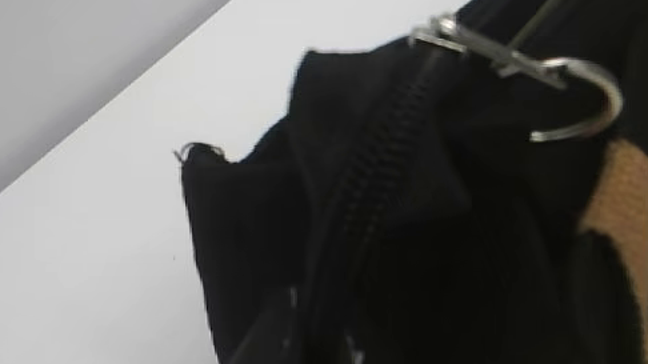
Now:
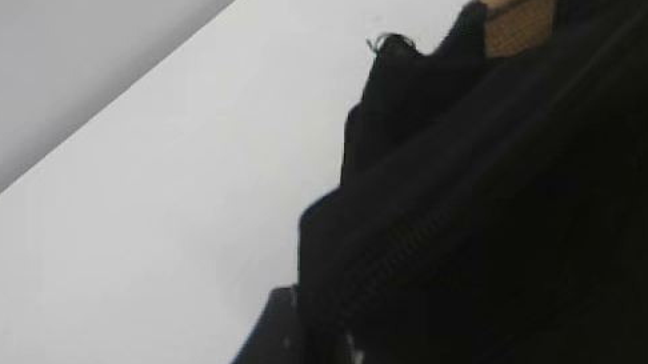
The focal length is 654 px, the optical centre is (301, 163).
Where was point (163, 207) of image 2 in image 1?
[97, 270]
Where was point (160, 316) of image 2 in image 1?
out of view
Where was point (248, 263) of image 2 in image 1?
[193, 330]
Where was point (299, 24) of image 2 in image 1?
[245, 68]
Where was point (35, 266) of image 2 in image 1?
out of view
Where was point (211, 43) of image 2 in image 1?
[152, 90]
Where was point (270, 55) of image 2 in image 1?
[214, 101]
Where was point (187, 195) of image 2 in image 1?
[124, 256]
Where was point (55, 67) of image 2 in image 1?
out of view
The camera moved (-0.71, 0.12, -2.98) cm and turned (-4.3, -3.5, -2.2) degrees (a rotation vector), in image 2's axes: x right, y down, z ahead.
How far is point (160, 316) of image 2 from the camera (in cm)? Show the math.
In image 1: out of view, so can't triangulate
Depth by eye ≈ 35.8 cm
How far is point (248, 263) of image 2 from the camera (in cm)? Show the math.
In image 1: (193, 330)
Lens distortion: small
Without the rotation = (193, 330) rotated by (4.3, 3.5, 2.2) degrees = (230, 274)
Shift in x = 230 − 248 = -18 px
Pixels from centre = 230 − 301 = -71 px
Depth = (focal length × move right − pixels from centre × move ahead) / shift = (654 × (-0.71) − (-71) × (-2.98)) / (-18) = (-464.34 − 211.58) / (-18) = -675.92 / (-18) = 37.6 cm
